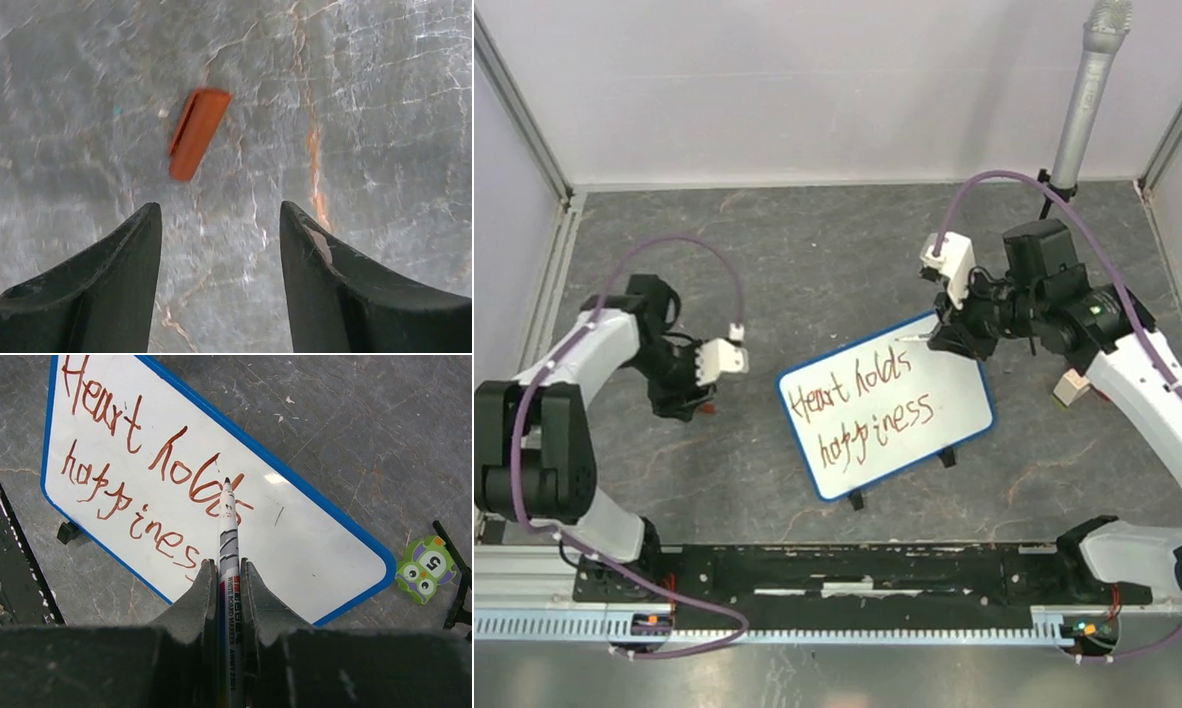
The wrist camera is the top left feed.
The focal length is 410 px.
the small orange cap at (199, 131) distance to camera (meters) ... 0.164
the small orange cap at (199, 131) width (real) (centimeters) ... 1.5
